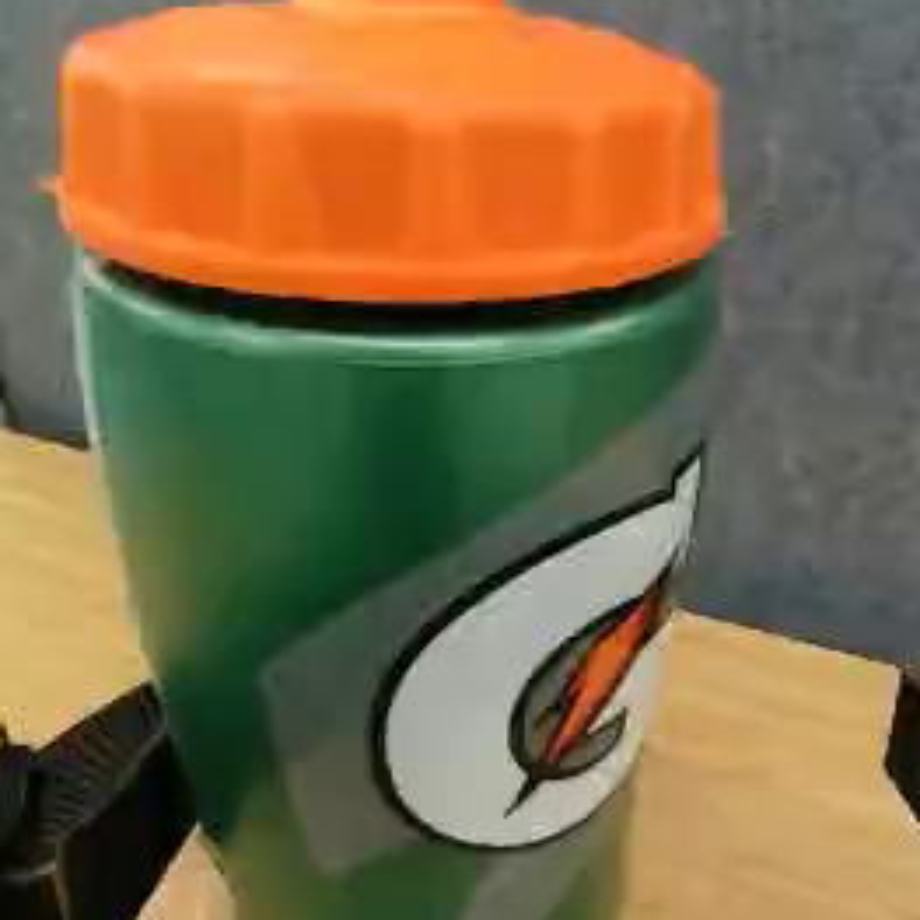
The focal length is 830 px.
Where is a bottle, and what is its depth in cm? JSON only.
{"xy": [397, 225], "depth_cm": 6.8}
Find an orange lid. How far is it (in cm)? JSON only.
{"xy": [379, 138], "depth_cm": 6.5}
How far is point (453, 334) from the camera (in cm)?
7.3
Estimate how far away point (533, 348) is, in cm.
7.5
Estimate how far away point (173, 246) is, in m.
0.071
